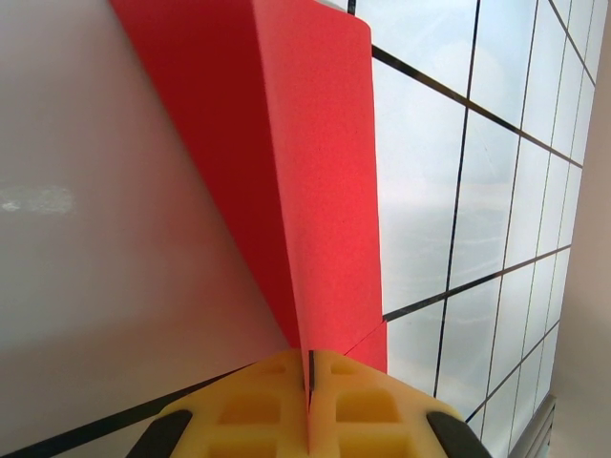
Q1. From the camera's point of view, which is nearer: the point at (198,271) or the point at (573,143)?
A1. point at (198,271)

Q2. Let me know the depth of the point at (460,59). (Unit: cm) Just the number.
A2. 17.8

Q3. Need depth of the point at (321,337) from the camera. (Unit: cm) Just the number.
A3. 11.9

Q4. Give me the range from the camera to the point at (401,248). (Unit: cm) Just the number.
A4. 16.0

